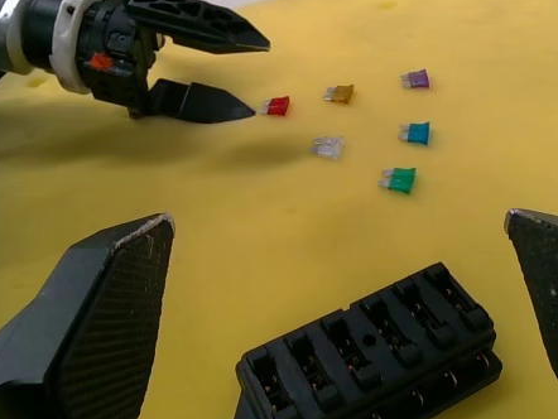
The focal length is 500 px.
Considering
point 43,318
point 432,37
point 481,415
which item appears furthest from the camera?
point 432,37

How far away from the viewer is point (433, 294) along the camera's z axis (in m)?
0.191

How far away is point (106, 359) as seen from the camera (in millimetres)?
72

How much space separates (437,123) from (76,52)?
0.222 m

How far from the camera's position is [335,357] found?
0.586ft

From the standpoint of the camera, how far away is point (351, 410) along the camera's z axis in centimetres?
16.8

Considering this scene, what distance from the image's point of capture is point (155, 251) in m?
0.094

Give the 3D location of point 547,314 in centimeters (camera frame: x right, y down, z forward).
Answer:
(4.9, 1.9, 9.0)

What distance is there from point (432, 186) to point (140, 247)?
0.216 meters

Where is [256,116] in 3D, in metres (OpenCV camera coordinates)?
(-0.015, -0.063, 0.334)

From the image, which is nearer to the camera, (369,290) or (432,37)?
(369,290)

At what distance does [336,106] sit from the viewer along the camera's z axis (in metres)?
0.334

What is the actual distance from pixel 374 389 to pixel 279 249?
0.318 ft

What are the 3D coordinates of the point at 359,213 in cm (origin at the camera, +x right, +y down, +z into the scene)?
(4.3, 0.2, 26.3)

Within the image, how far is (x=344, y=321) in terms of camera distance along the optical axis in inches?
7.36

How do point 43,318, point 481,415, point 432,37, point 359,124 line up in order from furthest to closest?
1. point 432,37
2. point 359,124
3. point 481,415
4. point 43,318

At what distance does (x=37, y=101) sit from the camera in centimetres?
37.4

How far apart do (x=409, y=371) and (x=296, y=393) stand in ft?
0.131

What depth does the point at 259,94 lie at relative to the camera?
35.3cm

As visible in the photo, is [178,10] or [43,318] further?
[178,10]

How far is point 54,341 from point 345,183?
0.229m

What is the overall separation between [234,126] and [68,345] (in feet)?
0.901
